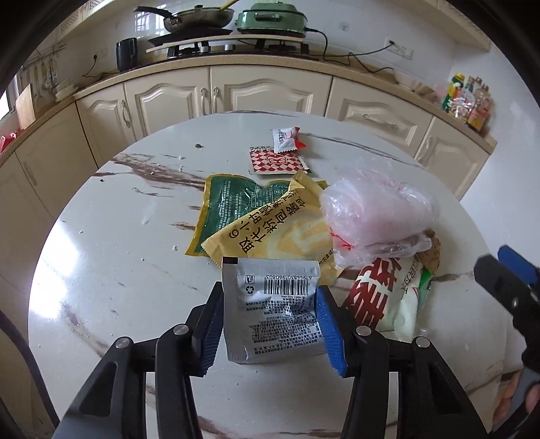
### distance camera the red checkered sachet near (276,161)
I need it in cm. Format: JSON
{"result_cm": 21.1}

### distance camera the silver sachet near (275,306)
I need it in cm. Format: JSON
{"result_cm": 10.9}

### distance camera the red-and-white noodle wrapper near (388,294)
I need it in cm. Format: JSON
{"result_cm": 10.7}

